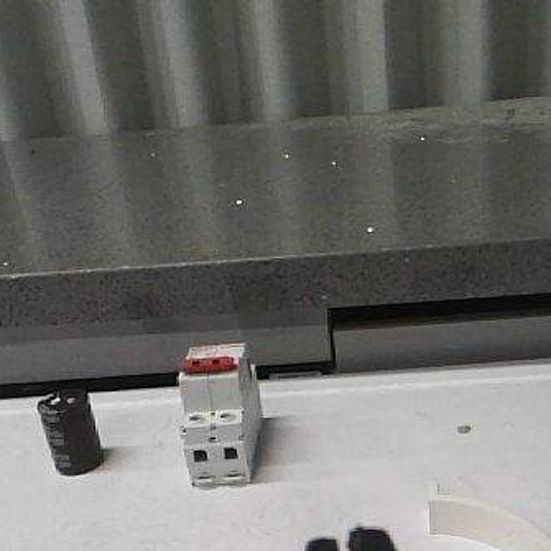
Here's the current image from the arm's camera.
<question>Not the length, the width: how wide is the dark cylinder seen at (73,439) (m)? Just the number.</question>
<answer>0.028</answer>
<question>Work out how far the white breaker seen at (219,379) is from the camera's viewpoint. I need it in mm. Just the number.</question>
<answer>463</answer>
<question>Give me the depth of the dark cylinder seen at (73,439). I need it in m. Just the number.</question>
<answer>0.494</answer>
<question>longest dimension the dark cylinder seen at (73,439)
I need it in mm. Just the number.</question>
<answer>51</answer>
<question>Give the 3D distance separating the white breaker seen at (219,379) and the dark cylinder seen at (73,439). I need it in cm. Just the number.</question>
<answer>10.5</answer>
